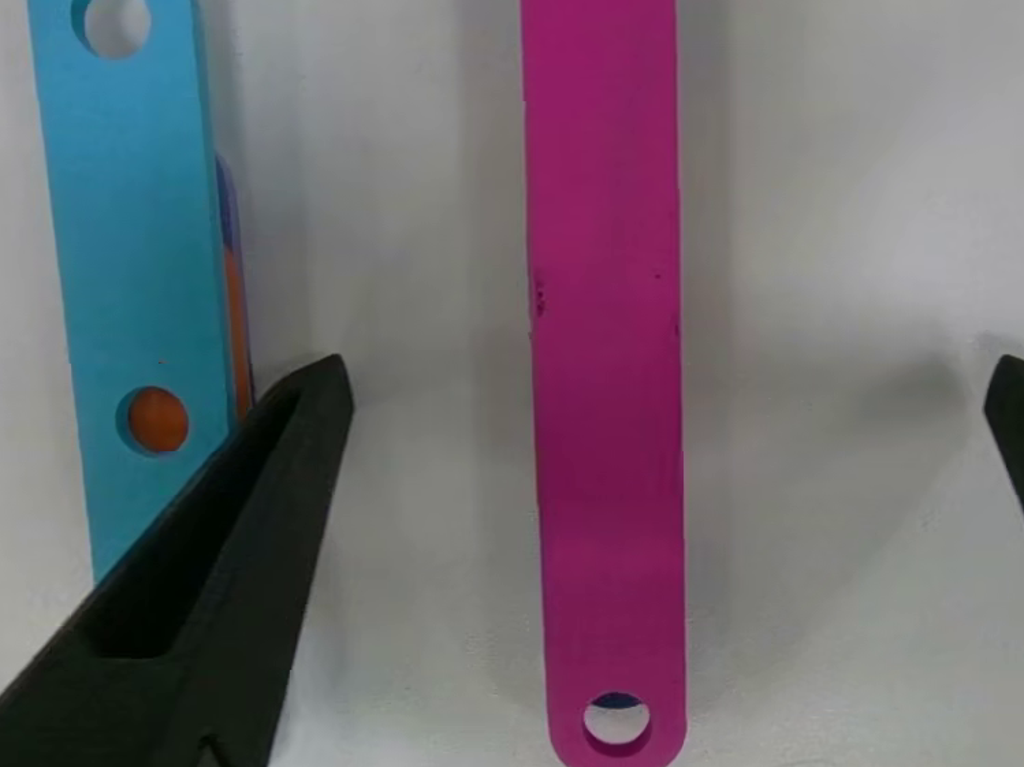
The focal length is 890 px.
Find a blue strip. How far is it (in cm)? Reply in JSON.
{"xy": [131, 268], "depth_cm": 11.4}
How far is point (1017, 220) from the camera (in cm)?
12.8
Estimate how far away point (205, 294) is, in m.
0.12
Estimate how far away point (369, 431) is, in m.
0.13
